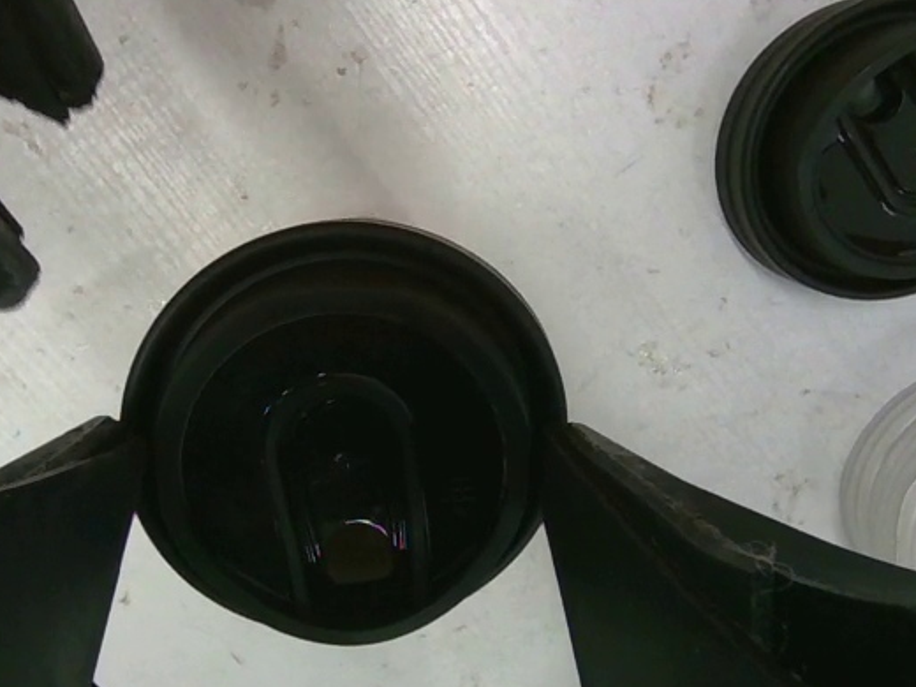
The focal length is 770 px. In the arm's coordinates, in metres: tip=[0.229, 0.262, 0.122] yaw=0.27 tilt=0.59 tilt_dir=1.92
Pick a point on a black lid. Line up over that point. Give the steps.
Black lid: pixel (892, 113)
Going straight down, the gripper lands at: (334, 434)
Gap right in the picture ≈ 0.150 m
Gap up in the picture ≈ 0.062 m
Picture right, in the arm's axes = (cos(yaw), sin(yaw)) = (cos(0.27), sin(0.27)) = (0.964, 0.267)
Picture up, in the arm's axes = (-sin(yaw), cos(yaw)) = (-0.267, 0.964)
Move = gap right * picture right + gap up * picture up = 0.150 * (0.964, 0.267) + 0.062 * (-0.267, 0.964) = (0.128, 0.100) m
New position = tip + move = (0.229, 0.262) + (0.128, 0.100) = (0.357, 0.362) m
Length of the move = sqrt(0.128^2 + 0.100^2) = 0.162 m
Lined up already (within 0.02 m)? 0.162 >= 0.02, so no
